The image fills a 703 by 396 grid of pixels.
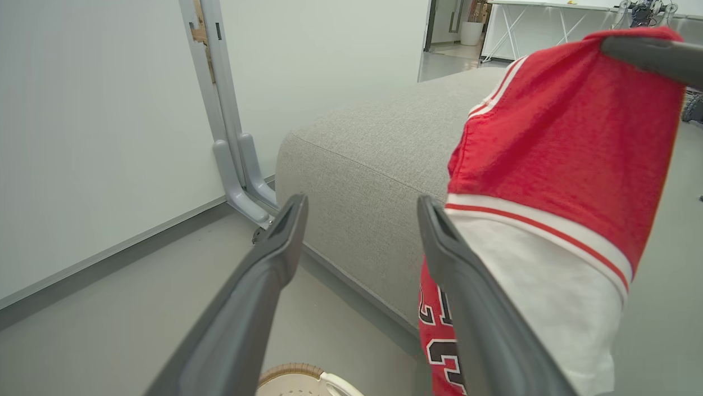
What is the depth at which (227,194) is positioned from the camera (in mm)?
758

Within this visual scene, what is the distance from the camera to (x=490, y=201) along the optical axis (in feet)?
0.600

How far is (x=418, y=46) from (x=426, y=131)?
97.5 cm

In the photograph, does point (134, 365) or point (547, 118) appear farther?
point (134, 365)

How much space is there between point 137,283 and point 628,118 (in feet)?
2.722

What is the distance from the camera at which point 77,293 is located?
58.2 cm

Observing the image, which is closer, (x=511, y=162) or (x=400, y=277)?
(x=511, y=162)

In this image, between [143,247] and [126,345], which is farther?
[143,247]

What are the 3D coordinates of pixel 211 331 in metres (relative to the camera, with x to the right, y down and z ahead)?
(-0.028, 0.027, 0.056)

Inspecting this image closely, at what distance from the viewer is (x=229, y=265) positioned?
0.661 metres

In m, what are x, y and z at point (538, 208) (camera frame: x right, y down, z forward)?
(0.119, 0.007, 0.172)

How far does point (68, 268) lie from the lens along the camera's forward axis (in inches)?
21.49

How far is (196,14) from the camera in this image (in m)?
0.549

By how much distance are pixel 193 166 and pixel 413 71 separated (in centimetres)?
104.5

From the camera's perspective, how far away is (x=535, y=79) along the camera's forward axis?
0.173 m

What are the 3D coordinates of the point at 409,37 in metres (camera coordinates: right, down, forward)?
(0.252, -0.690, 1.143)

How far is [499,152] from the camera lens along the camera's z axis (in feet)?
0.582

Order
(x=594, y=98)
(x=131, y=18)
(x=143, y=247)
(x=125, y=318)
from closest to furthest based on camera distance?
1. (x=594, y=98)
2. (x=131, y=18)
3. (x=125, y=318)
4. (x=143, y=247)

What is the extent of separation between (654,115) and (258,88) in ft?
2.465

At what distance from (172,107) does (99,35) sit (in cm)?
17.0

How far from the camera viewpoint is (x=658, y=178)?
152 millimetres

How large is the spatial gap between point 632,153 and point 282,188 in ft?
1.639

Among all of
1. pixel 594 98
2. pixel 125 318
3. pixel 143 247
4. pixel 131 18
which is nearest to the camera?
pixel 594 98
